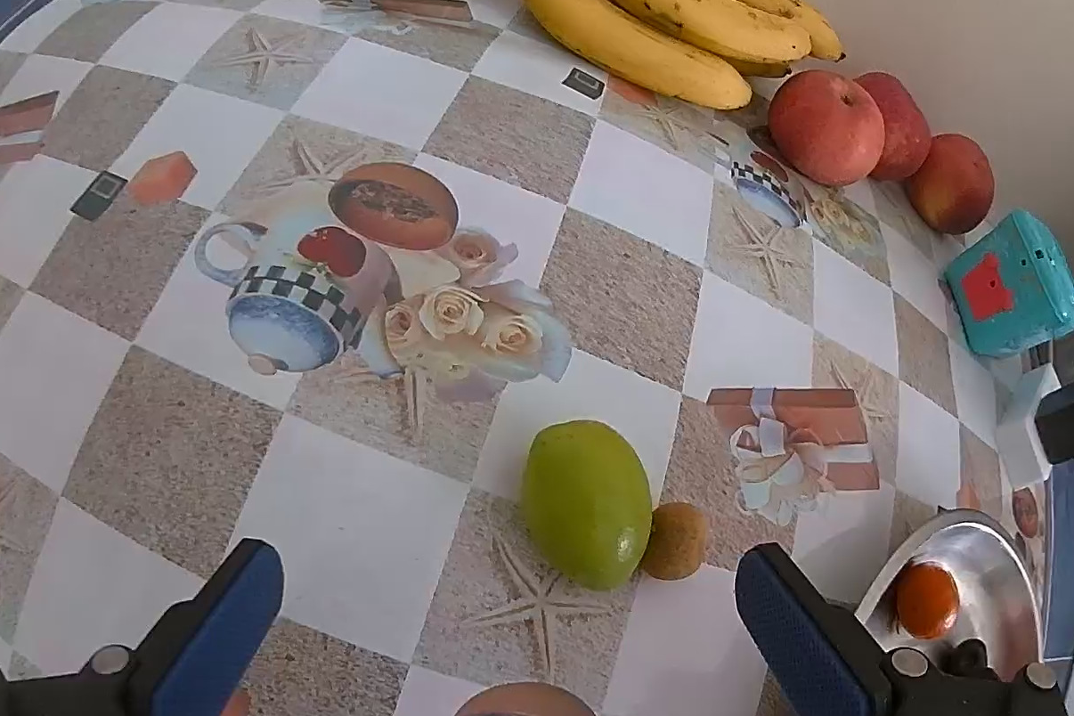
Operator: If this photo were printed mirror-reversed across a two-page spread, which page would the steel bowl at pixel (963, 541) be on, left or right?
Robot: left
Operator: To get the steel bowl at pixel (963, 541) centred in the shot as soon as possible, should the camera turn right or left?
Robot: right
